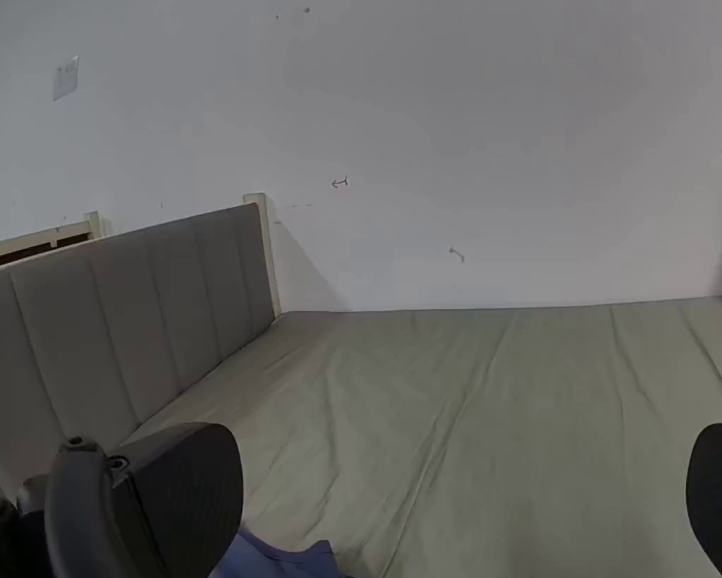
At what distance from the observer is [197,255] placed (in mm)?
924

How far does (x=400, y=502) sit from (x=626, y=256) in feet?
3.001

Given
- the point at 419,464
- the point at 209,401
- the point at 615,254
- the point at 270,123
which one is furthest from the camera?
the point at 270,123

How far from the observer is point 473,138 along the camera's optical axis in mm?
994

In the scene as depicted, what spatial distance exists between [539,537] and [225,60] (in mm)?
1427

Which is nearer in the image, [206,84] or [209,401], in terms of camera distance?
[209,401]

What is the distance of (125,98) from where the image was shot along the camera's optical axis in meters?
1.293

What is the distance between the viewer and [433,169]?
1.053 meters

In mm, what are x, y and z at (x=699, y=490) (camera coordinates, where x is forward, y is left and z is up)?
(62, -73, -51)

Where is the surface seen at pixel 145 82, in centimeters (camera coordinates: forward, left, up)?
(124.8, 84.4, 70.9)

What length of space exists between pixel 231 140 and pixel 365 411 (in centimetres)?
94.8

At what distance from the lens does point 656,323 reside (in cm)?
81.2

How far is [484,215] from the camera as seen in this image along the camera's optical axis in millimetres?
1049

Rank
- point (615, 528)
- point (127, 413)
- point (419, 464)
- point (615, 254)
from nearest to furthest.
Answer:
1. point (615, 528)
2. point (419, 464)
3. point (127, 413)
4. point (615, 254)

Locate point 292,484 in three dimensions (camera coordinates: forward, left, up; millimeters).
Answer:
(550, 112, -283)

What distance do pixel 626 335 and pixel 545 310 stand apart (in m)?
0.265

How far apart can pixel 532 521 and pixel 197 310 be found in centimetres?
80.7

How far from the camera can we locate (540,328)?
0.930m

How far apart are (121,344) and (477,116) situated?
0.996 metres

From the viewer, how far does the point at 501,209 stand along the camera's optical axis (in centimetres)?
102.9

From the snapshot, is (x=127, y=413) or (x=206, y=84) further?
(x=206, y=84)

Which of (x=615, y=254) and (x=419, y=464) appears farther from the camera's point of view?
(x=615, y=254)

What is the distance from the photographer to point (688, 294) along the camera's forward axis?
3.022 feet
